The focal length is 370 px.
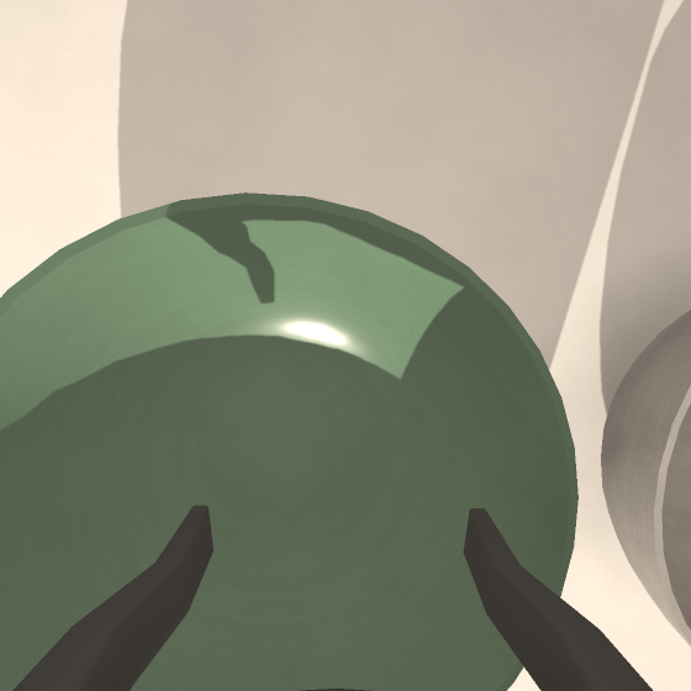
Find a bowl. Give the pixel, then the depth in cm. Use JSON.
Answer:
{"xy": [289, 442], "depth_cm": 17.7}

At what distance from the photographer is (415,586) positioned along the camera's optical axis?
0.160 meters

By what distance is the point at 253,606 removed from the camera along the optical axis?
0.165m

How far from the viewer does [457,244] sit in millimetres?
180

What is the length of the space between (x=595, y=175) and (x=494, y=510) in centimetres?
16.9

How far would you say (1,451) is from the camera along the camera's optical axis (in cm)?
11.7

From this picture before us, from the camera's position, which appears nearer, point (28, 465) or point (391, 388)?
point (28, 465)

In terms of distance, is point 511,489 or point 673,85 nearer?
point 511,489

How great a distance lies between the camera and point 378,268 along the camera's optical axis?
0.128 meters

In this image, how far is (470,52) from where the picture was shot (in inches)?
6.77

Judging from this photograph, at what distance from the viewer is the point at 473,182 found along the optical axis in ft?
0.584

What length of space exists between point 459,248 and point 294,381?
0.341ft

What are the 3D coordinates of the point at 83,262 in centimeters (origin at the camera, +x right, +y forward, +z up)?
(-7.2, 10.0, 2.3)

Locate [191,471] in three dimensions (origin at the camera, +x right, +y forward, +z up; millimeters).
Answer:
(-72, 172, -59)

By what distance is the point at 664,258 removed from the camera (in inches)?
7.55

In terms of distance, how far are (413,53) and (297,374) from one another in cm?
15.9

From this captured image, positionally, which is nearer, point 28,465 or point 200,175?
point 28,465

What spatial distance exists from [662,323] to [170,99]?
26.7 centimetres
